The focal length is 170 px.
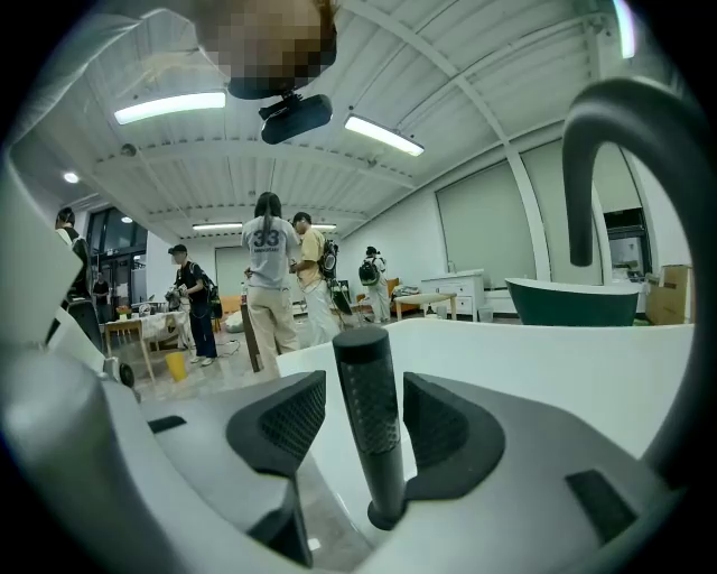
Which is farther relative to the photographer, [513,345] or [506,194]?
[506,194]

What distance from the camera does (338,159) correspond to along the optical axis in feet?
7.494

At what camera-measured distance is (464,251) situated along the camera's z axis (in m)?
2.883

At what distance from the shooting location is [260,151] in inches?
66.97

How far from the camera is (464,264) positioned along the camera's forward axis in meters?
2.918

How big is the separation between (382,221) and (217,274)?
16.201 ft

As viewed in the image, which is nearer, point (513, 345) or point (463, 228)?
point (513, 345)

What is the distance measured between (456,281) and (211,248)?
240.07 inches

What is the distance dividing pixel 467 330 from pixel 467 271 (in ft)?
7.799

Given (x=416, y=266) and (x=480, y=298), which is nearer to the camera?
(x=480, y=298)

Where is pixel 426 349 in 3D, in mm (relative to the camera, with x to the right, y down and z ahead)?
(319, 298, 773)

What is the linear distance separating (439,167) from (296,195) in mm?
3030

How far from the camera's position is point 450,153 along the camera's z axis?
2309 millimetres

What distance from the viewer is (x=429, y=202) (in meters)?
3.262

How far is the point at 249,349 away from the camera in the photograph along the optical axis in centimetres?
154.5

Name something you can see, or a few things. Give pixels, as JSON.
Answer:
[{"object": "textured wand", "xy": [368, 415]}]

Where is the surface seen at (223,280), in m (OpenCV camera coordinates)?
(-3.961, -0.215, 4.090)

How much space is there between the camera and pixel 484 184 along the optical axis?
2298mm
